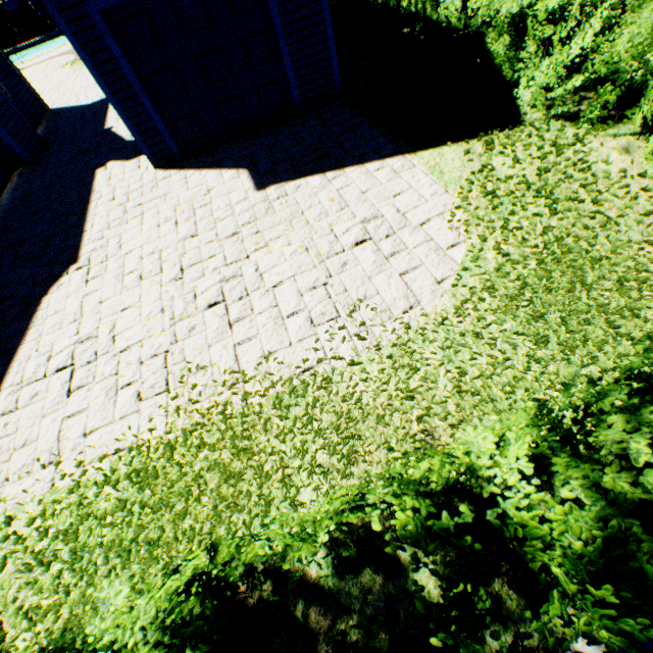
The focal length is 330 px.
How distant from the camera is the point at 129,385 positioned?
15.0ft

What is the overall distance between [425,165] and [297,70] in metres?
4.49

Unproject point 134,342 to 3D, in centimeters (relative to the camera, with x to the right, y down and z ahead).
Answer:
(-295, 24, 502)

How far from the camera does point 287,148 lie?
7.51 meters

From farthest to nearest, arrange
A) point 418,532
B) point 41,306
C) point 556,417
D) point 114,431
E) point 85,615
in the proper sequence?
point 41,306 > point 114,431 > point 85,615 > point 556,417 > point 418,532

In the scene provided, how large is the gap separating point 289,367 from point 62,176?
33.8ft

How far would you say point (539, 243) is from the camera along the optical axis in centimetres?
442

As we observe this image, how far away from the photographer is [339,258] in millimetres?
5082

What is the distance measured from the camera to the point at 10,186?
998 cm

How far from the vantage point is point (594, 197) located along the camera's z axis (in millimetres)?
4562

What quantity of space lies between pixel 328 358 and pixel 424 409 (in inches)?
51.3

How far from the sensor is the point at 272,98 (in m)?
8.14

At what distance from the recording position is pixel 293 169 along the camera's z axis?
22.7 ft

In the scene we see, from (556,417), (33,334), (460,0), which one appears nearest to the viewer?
(556,417)

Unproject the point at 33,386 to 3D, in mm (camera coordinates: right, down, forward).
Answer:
(-4447, 905, 4949)

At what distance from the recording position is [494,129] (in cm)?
614

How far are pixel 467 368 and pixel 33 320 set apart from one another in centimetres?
724

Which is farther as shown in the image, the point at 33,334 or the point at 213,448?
the point at 33,334

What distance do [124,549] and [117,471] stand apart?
2.86 feet

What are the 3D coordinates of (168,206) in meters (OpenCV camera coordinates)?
(-3.46, -2.63, 7.17)

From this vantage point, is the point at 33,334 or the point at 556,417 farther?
the point at 33,334

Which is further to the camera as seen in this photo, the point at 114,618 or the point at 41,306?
the point at 41,306

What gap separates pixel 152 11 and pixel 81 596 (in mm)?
9415
